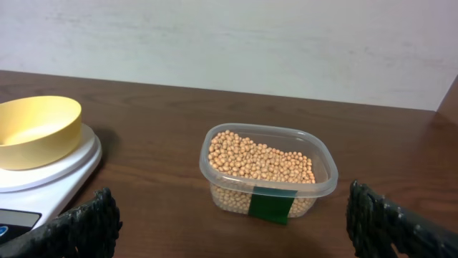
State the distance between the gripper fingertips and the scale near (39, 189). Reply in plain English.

The scale near (39, 189) is located 281 millimetres from the end effector's fingertips.

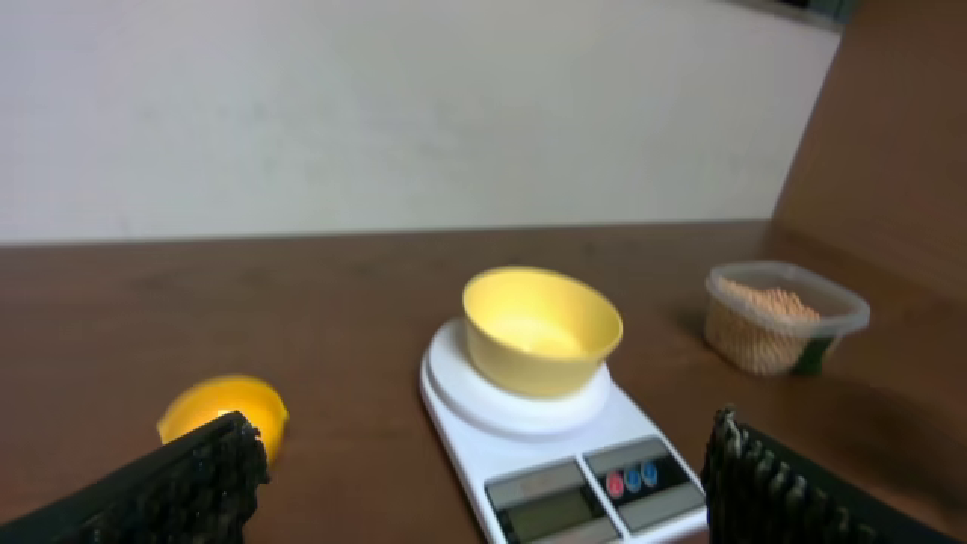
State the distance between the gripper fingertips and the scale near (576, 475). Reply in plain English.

The scale near (576, 475) is located 241 millimetres from the end effector's fingertips.

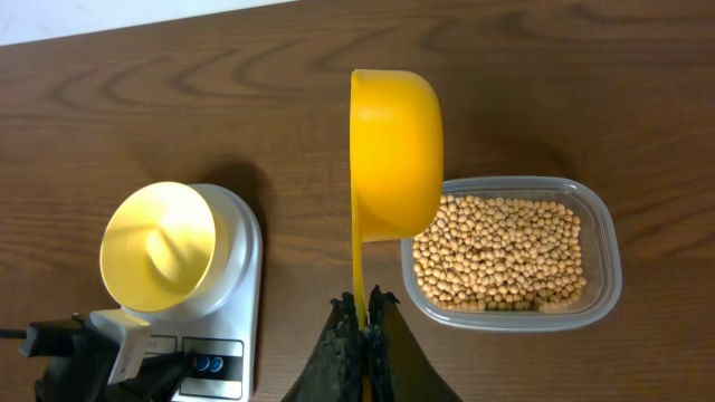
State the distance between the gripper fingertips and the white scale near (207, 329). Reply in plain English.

The white scale near (207, 329) is located 316 millimetres from the end effector's fingertips.

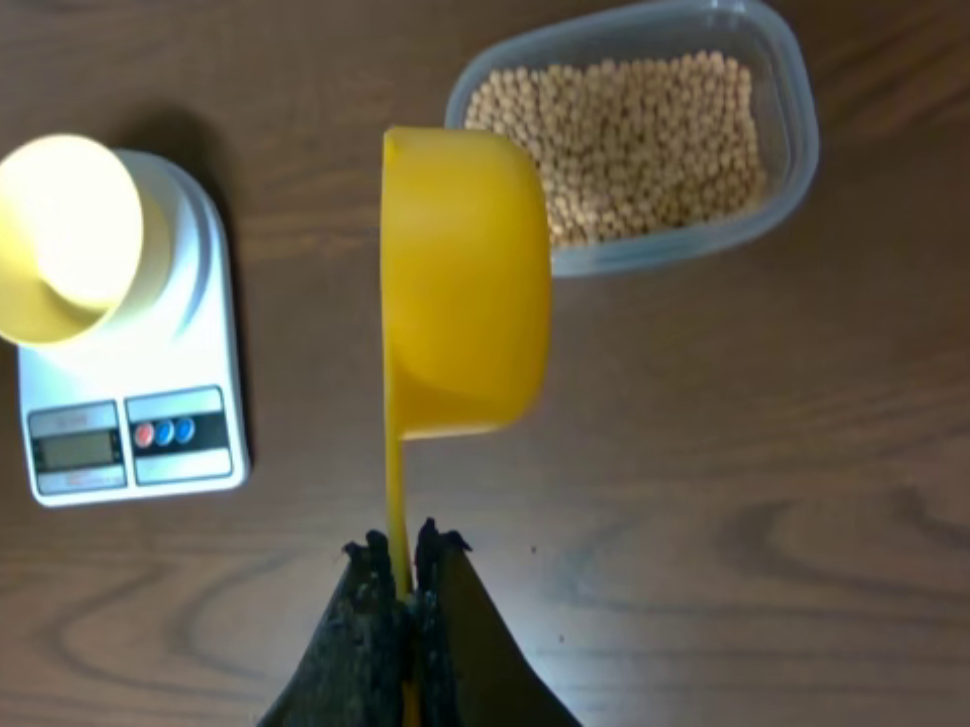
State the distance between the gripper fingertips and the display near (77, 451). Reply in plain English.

The display near (77, 451) is located 377 millimetres from the end effector's fingertips.

